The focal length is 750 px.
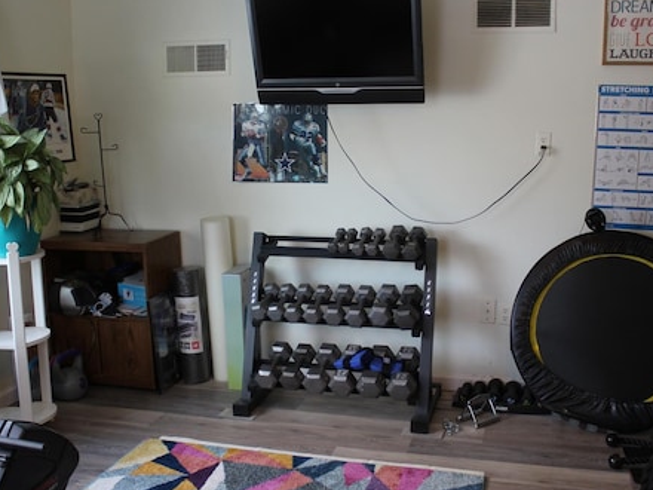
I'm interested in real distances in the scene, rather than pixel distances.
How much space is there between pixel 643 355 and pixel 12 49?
11.1 ft

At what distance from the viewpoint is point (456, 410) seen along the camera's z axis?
3.69 metres

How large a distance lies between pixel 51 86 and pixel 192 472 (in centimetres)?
224

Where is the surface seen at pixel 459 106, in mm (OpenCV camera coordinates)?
(656, -685, 3741)

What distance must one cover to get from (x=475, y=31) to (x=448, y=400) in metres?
1.83

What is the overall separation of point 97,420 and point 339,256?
1.42 metres

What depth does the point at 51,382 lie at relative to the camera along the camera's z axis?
3.86m

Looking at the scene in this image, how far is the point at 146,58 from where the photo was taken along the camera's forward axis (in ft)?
13.7

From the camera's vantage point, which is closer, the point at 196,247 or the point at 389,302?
the point at 389,302

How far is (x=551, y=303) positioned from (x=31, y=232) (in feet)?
7.94

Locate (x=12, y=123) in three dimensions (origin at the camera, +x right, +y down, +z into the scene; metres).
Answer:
(-1.58, -0.61, 3.81)

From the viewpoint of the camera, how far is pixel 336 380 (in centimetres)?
354

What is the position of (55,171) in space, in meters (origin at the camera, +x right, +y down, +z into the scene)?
(-1.23, -0.33, 3.43)

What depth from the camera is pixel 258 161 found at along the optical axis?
4040mm

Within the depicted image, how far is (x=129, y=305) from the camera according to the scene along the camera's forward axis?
159 inches

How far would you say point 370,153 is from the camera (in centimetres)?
388

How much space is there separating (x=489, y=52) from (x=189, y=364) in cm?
225

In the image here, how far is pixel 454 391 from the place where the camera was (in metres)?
3.93

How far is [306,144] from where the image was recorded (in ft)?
13.0
